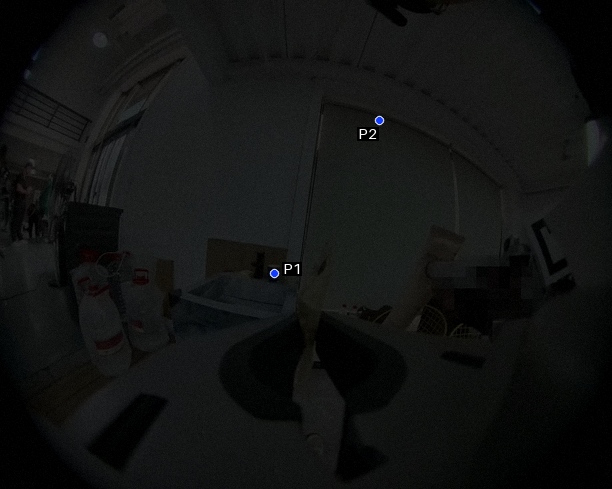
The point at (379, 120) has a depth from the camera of 1.2 m.
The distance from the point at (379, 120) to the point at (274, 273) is 1.9 m.
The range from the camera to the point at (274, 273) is 0.9 m.
